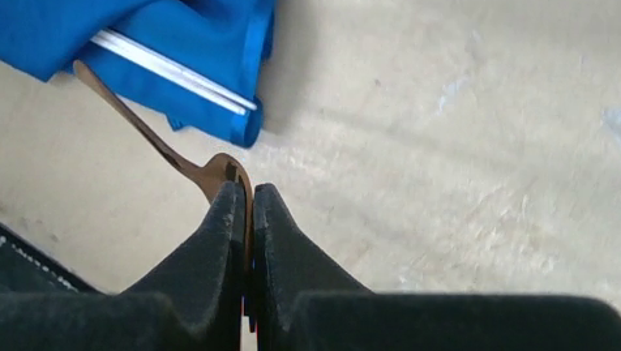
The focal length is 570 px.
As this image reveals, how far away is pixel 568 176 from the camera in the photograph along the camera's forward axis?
270 mm

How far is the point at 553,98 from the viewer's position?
0.26 m

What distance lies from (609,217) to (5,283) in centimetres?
44.3

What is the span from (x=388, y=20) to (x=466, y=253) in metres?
0.12

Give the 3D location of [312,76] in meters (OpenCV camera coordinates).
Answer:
(0.001, -0.054, 0.308)

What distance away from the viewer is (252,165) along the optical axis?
1.108 feet

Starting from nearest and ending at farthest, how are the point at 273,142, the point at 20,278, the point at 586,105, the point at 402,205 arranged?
the point at 586,105, the point at 402,205, the point at 273,142, the point at 20,278

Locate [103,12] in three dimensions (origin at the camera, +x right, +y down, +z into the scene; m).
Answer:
(-0.116, -0.092, 0.303)

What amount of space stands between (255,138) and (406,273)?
0.358 feet

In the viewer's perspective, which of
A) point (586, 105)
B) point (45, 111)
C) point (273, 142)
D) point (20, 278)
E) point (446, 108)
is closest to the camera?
point (586, 105)

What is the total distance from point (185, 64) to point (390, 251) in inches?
5.94

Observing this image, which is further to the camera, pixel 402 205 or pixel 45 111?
pixel 45 111

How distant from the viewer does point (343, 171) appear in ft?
1.03

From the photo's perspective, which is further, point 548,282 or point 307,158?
point 307,158

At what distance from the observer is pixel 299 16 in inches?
11.90

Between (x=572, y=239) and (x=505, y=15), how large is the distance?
0.355 ft

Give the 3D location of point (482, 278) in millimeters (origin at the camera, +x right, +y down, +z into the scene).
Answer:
(86, 51, 299)

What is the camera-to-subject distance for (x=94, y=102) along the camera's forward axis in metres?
0.38

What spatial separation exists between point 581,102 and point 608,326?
250mm

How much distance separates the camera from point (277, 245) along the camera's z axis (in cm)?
10.0

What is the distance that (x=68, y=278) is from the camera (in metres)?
0.43

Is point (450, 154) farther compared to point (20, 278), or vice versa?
point (20, 278)

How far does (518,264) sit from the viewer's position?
0.29 meters
